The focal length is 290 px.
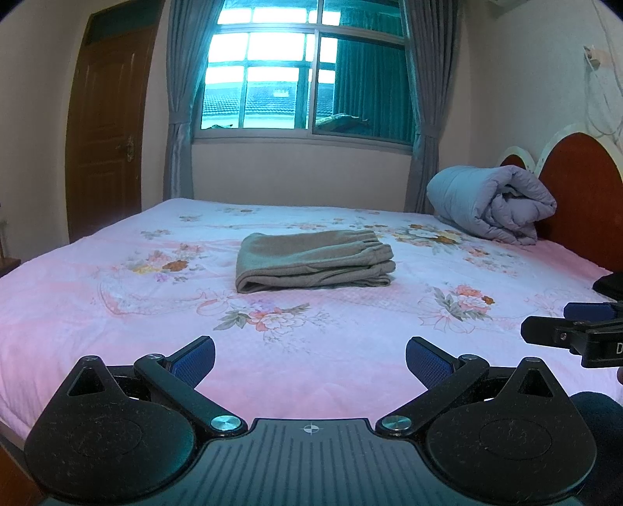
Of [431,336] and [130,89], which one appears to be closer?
[431,336]

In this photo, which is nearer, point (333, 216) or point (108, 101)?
point (333, 216)

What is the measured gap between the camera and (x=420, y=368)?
4.82 inches

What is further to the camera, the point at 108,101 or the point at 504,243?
the point at 108,101

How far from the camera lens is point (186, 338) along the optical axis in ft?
1.061

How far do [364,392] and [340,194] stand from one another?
1.758m

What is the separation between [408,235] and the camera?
38.16 inches

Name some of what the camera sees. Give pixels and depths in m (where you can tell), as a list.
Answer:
- red headboard [584,187]
- rolled grey-lilac duvet [492,202]: 0.981 m
- grey pants [313,262]: 0.509 m
- brown door [103,132]: 1.584 m
- bed [116,311]: 0.359 m

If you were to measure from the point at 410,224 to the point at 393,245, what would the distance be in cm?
45.1

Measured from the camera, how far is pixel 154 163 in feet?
5.602

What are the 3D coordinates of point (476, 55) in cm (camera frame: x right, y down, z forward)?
(123.8, -160.1, 146.6)

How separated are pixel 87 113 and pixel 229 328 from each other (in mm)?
2373

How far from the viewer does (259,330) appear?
1.175 feet

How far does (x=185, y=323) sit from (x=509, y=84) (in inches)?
80.49

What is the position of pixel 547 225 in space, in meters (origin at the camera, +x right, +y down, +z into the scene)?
(1.142, -0.212, 1.049)

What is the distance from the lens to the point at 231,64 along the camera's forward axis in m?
1.664

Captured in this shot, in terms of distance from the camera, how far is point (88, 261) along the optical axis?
52.1 cm

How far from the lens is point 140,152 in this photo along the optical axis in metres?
1.676
